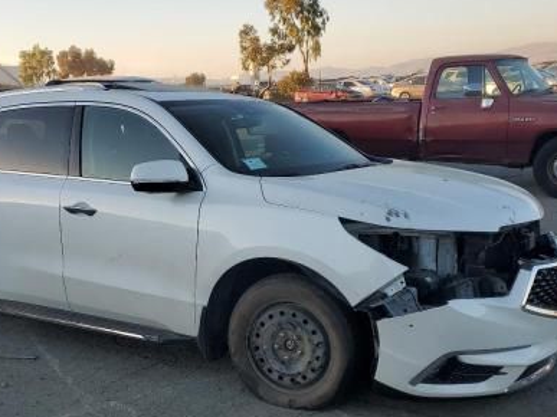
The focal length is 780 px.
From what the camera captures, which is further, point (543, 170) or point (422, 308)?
point (543, 170)

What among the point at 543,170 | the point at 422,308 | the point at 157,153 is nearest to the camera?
the point at 422,308

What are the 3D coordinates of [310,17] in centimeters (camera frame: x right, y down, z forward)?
(186, -1124, 4644)

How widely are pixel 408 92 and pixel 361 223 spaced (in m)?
30.2

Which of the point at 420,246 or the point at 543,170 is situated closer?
the point at 420,246

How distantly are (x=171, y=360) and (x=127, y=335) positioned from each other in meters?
0.49

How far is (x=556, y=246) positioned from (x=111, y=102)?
2.81 m

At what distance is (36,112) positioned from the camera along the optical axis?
5.23 meters

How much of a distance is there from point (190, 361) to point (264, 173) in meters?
1.37

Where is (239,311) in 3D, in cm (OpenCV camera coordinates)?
(-21, 56, 420)

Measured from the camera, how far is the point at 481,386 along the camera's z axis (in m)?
3.84

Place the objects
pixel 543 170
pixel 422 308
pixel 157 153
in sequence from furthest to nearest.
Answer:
1. pixel 543 170
2. pixel 157 153
3. pixel 422 308

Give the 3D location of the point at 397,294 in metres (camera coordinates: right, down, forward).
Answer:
(0.59, 0.42, 3.81)

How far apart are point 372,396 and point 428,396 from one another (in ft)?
1.77

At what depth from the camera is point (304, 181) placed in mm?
4255

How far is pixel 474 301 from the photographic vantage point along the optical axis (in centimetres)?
378

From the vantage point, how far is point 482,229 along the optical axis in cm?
392

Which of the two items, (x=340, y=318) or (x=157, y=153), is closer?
(x=340, y=318)

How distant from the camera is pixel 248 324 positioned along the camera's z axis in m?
4.19

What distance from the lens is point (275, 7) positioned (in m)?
46.2

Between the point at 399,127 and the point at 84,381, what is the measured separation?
807 centimetres

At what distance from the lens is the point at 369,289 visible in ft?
12.5

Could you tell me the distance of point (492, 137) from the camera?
1144 cm
